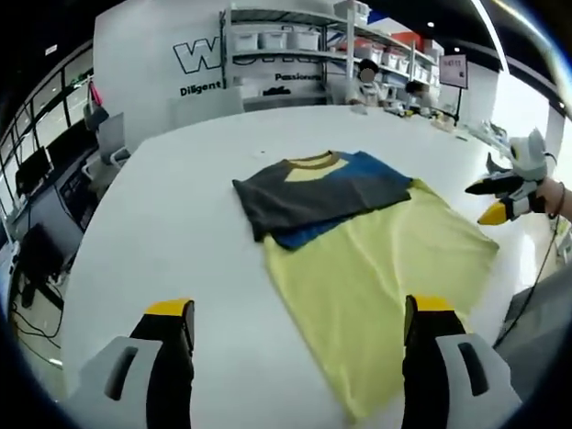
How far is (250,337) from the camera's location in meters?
0.158

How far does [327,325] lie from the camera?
164 mm

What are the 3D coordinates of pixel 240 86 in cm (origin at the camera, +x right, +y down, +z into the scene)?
(-47.2, -128.8, 162.8)

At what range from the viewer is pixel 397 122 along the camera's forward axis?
820 mm

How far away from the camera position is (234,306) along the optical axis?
0.183 meters

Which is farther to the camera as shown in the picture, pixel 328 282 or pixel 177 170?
pixel 177 170

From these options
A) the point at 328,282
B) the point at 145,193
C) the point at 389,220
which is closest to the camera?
the point at 328,282

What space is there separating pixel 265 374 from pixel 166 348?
12.0cm

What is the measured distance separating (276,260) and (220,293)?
0.076 meters

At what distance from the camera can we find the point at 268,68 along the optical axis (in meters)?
2.108

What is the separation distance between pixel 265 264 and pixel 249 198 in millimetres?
119

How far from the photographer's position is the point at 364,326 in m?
0.158

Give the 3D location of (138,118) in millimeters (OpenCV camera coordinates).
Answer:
(-1850, -1179, 1681)

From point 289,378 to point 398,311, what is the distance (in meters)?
0.129

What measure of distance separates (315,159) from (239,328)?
0.369m

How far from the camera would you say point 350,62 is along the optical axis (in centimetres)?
180.4

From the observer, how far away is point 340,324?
0.163m

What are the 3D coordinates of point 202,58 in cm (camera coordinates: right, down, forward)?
(-105.9, -194.0, 167.6)

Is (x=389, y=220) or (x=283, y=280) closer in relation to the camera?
(x=283, y=280)

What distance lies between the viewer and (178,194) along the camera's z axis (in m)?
0.345

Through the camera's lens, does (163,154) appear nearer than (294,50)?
Yes

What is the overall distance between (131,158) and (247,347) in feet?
2.622

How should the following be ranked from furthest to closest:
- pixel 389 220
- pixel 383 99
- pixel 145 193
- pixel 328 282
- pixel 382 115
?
pixel 383 99, pixel 382 115, pixel 145 193, pixel 389 220, pixel 328 282
